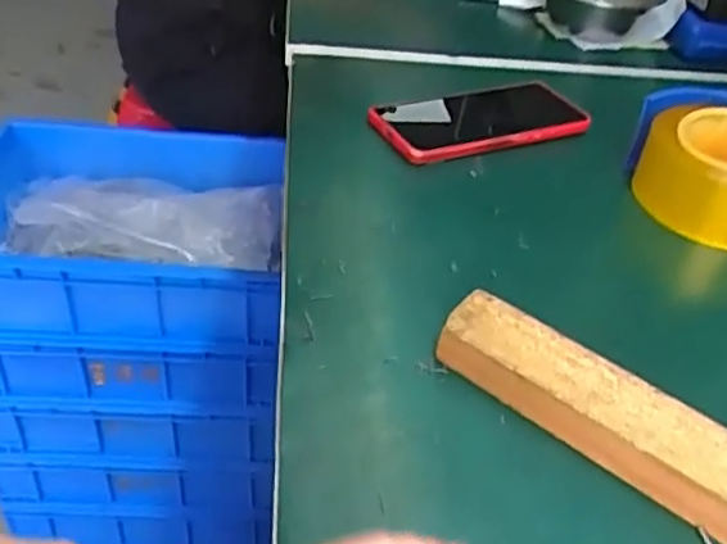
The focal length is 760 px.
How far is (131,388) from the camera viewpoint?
874 millimetres

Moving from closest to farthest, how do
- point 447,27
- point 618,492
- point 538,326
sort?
point 618,492 → point 538,326 → point 447,27

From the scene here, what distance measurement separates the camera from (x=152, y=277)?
76.9 centimetres

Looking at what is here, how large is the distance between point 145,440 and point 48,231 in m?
0.277

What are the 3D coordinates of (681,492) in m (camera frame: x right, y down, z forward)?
(0.136, 0.094, 0.326)

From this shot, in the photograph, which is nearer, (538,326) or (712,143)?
(538,326)

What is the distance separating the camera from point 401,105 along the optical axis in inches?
22.82

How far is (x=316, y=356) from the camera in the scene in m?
0.391

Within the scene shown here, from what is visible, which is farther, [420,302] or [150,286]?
[150,286]

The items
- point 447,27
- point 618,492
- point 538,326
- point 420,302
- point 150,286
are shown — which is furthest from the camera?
point 447,27

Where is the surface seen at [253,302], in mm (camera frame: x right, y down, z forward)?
(-115, 31, 796)

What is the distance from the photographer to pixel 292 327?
40.2 cm

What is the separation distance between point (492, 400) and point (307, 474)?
0.097m

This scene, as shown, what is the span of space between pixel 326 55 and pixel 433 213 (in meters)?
0.232

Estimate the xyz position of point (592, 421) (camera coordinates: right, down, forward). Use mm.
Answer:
(103, 67, 343)

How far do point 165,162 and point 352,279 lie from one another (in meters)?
0.599

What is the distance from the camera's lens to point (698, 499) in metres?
0.324

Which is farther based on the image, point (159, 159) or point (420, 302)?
point (159, 159)

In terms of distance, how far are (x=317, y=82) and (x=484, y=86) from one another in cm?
14.0

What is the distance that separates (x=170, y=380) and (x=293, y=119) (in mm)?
392

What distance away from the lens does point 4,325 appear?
0.813 metres

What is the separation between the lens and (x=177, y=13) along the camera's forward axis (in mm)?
1079

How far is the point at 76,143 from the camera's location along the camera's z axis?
967 millimetres
